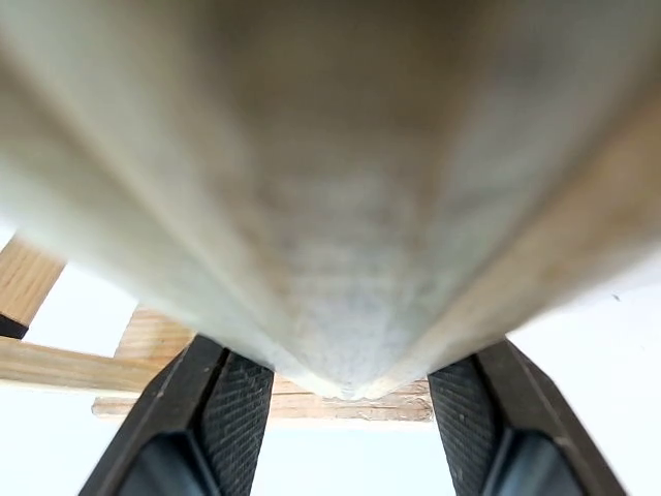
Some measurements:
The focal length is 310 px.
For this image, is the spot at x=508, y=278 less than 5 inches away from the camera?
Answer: yep
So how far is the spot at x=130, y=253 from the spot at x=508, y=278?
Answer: 2.3 inches
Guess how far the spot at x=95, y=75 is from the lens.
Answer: 1.2 inches
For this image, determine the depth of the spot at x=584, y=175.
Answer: 1.5 inches
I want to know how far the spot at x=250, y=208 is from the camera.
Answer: 1.6 inches
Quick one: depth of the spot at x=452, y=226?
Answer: 1.7 inches
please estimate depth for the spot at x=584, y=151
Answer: 1.4 inches
